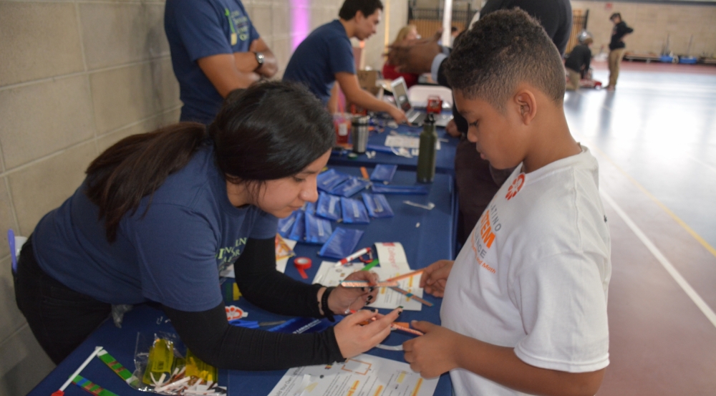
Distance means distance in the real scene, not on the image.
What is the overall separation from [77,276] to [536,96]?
1.19 m

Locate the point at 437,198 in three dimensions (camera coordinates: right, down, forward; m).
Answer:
(0.36, 0.00, 2.08)

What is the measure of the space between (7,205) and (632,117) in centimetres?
914

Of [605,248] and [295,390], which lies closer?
[605,248]

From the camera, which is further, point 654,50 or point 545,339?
point 654,50

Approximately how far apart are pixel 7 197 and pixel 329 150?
3.79 ft

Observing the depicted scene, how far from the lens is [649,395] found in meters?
2.14

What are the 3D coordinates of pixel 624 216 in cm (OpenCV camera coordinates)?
(247, 17, 424)

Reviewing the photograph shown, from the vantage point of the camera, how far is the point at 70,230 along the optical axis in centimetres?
115

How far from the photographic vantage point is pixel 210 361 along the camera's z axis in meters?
1.01

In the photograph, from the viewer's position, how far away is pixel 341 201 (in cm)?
196

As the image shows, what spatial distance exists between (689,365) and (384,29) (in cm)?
785

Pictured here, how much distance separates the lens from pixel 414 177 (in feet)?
7.73

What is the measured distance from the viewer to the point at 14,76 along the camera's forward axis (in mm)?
1468

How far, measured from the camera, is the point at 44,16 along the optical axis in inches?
61.8

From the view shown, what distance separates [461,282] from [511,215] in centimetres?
22

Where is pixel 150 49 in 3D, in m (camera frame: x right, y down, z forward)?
(-1.00, -0.72, 2.21)

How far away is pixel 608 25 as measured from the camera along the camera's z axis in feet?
58.2

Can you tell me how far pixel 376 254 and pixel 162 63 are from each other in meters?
1.57

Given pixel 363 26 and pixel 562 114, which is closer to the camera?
pixel 562 114

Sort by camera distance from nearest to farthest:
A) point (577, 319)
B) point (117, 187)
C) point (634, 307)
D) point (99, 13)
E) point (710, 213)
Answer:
point (577, 319) < point (117, 187) < point (99, 13) < point (634, 307) < point (710, 213)

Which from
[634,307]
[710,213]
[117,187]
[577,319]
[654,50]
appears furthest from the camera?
[654,50]

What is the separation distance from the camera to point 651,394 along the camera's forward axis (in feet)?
7.05
